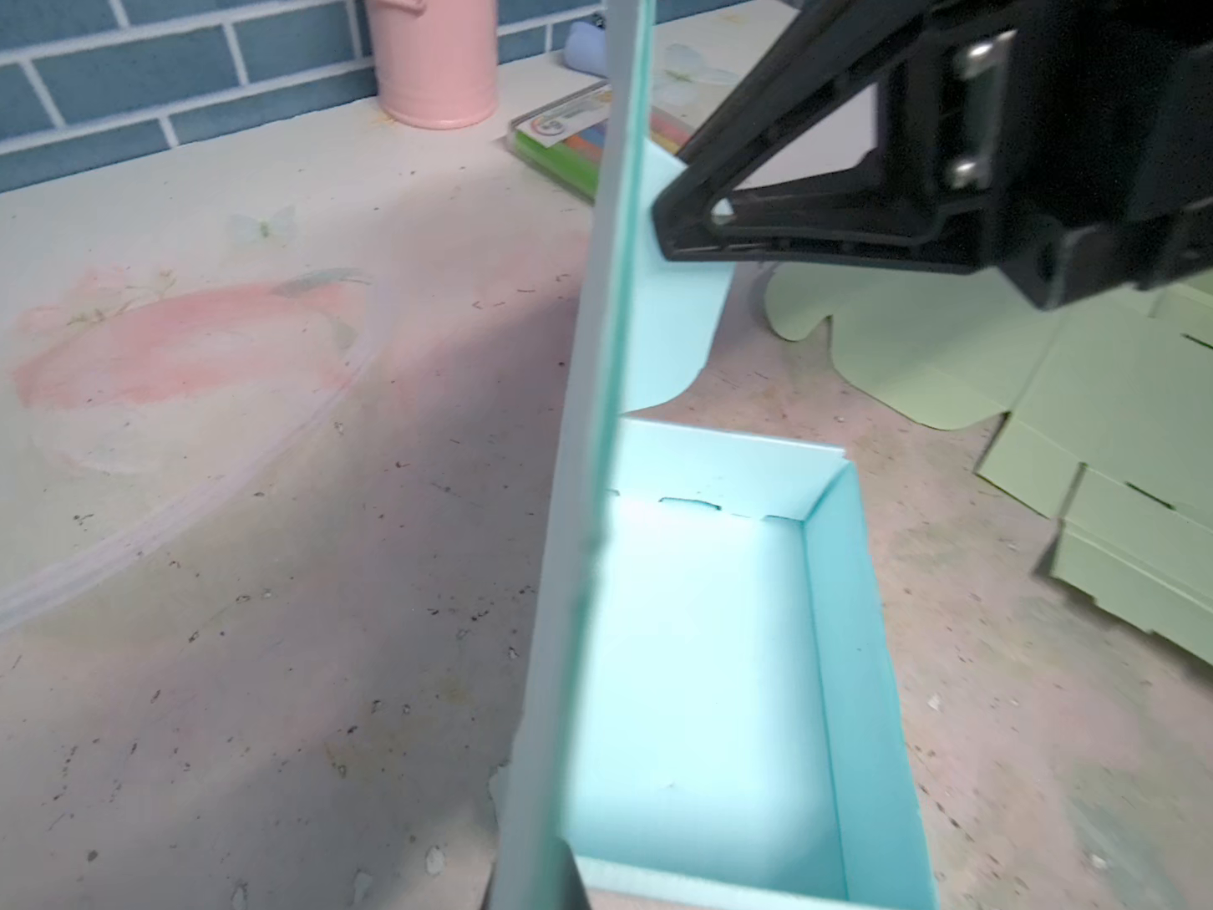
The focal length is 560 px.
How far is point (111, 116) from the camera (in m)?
0.395
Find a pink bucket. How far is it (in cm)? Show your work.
Location: (431, 29)
Edge pixels: (374, 61), (496, 61)
Size in pixels = 496 - 374 = 122 px
Real size ≈ 8.7 cm
Distance from the camera = focal length · real size / size in pixels = 560 · 8.7 / 122 = 39.9 cm
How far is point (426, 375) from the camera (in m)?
0.294
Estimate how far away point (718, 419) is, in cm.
28.5
